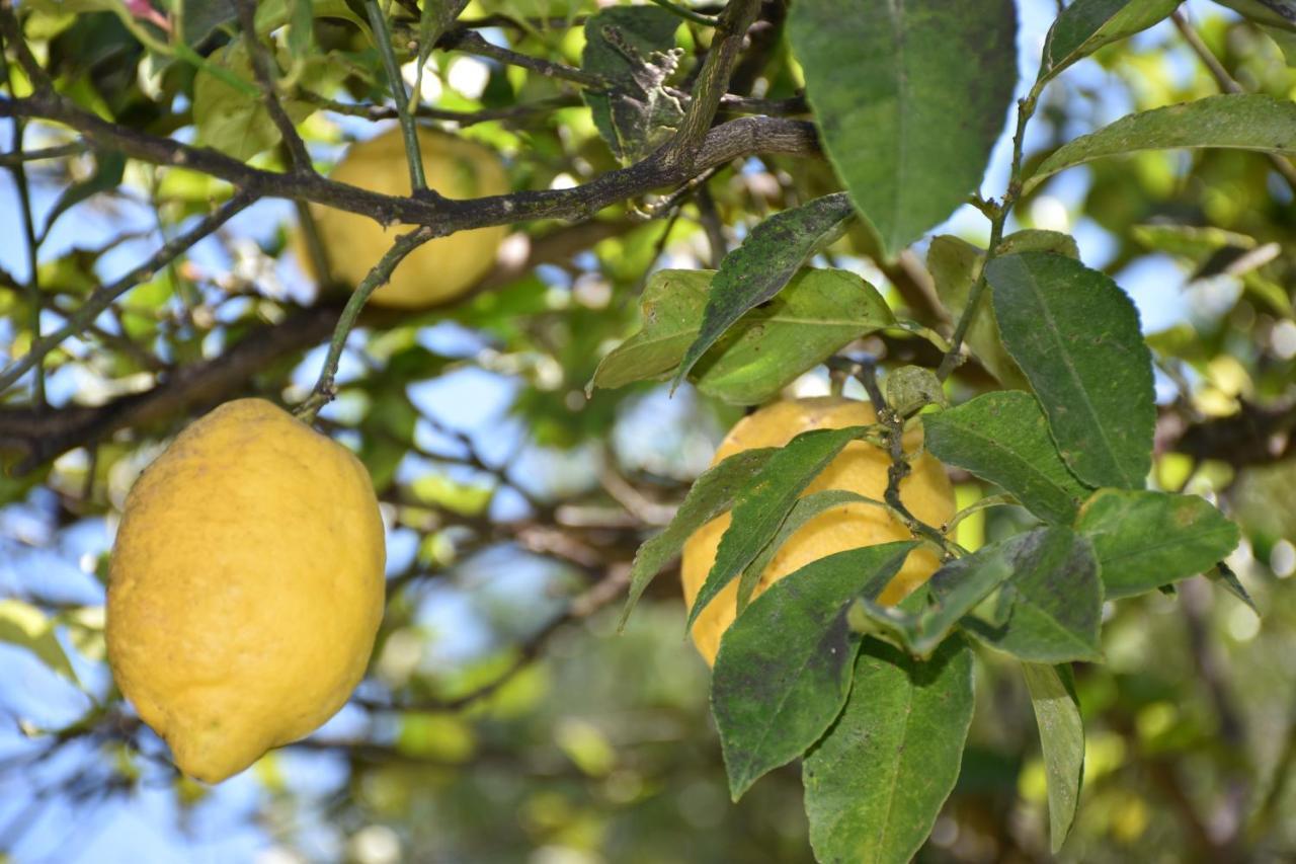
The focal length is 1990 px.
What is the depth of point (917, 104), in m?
0.39
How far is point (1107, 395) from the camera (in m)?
0.46
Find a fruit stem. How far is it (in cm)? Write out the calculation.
Pixel: (352, 314)
Edges: (299, 418), (422, 226)
Apparent size = sqrt((422 - 299)^2 + (418 - 226)^2) = 228 px
Actual size ≈ 5.8 cm
Distance = focal length * actual size / apparent size = 1990 * 5.8 / 228 = 50.6 cm
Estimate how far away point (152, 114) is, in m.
0.70
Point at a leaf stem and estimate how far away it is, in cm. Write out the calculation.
Pixel: (995, 231)
Edges: (944, 379), (1037, 81)
Apparent size = sqrt((1037 - 944)^2 + (379 - 81)^2) = 312 px
Actual size ≈ 7.8 cm
Distance = focal length * actual size / apparent size = 1990 * 7.8 / 312 = 49.8 cm
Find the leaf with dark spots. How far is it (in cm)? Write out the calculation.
Pixel: (792, 660)
Edges: (730, 790), (867, 546)
Apparent size = sqrt((867 - 730)^2 + (790 - 546)^2) = 280 px
Actual size ≈ 6.3 cm
Distance = focal length * actual size / apparent size = 1990 * 6.3 / 280 = 44.8 cm
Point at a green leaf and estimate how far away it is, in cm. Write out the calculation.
Pixel: (750, 337)
Edges: (602, 359), (891, 312)
Apparent size = sqrt((891 - 602)^2 + (359 - 312)^2) = 293 px
Actual size ≈ 7.9 cm
Distance = focal length * actual size / apparent size = 1990 * 7.9 / 293 = 53.7 cm
